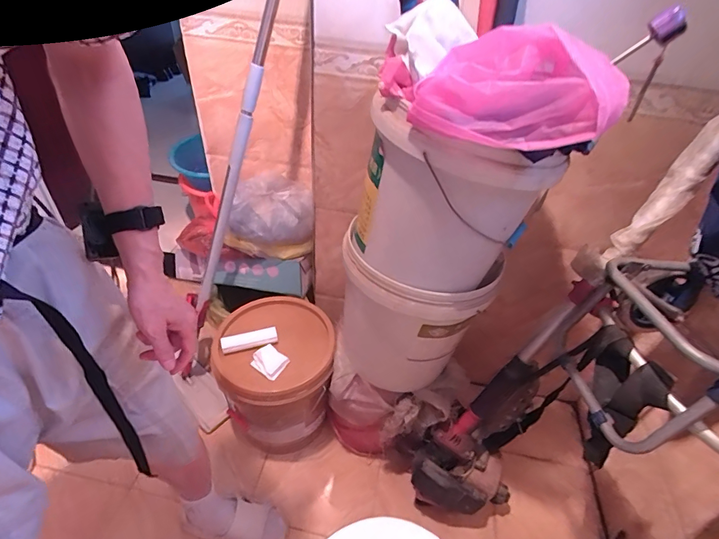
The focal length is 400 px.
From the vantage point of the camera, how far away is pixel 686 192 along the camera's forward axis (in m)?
0.569

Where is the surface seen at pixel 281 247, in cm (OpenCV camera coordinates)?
(-22.0, -6.1, 112.0)

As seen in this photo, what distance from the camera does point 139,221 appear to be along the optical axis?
0.450 m

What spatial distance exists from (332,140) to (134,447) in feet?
2.169

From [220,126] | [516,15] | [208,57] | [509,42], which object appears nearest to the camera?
[509,42]

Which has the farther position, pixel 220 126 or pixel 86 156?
pixel 220 126

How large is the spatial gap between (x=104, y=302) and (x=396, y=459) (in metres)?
0.872

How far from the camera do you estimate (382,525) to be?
2.017 feet

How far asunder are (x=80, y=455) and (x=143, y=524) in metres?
0.424

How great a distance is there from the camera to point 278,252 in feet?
3.717

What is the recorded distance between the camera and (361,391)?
36.37 inches

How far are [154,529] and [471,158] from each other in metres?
1.125

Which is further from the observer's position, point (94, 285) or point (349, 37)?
point (349, 37)

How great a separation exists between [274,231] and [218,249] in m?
0.156

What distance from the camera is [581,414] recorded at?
1.195 metres

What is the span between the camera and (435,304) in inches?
26.73

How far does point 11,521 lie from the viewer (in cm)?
45.8

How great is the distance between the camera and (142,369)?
22.66 inches

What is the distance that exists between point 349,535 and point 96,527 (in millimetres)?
761

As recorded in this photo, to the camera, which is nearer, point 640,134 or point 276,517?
point 640,134

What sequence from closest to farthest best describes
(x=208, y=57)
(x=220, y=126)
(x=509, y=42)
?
(x=509, y=42)
(x=208, y=57)
(x=220, y=126)

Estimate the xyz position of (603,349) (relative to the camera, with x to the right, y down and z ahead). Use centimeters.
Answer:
(39.8, 13.1, 64.8)

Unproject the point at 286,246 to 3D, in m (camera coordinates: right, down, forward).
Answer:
(-0.207, -0.065, 1.122)
